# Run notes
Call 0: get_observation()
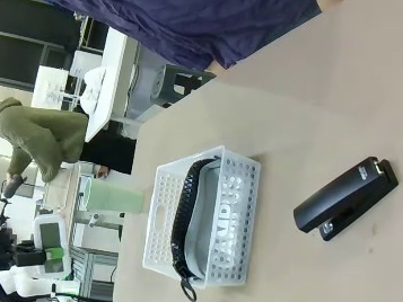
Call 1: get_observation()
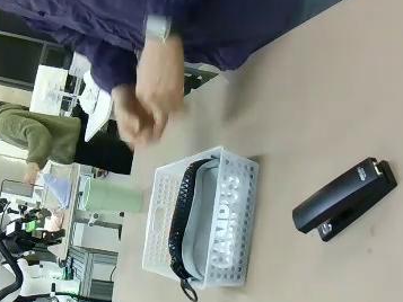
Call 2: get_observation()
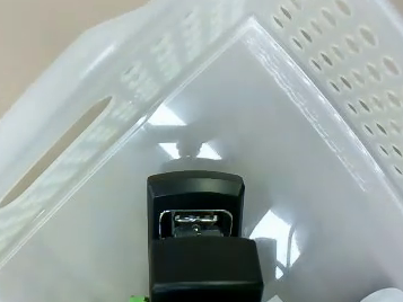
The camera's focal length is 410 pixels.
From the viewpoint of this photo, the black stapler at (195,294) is 9.6 cm away.
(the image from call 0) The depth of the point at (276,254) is 61.1 cm.
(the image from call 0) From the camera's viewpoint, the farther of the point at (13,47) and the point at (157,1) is the point at (13,47).
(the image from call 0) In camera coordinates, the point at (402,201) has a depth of 40.1 cm.
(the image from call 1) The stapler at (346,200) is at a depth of 40.4 cm.
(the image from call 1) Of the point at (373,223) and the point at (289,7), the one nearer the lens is the point at (373,223).
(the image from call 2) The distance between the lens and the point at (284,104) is 17.4 cm.
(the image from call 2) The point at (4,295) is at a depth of 18.7 cm.
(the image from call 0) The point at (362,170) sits 39.6 cm from the camera.
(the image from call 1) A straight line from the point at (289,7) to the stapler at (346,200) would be 40.1 cm long.
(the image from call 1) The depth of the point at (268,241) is 64.4 cm.
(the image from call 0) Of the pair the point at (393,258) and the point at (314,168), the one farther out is the point at (314,168).
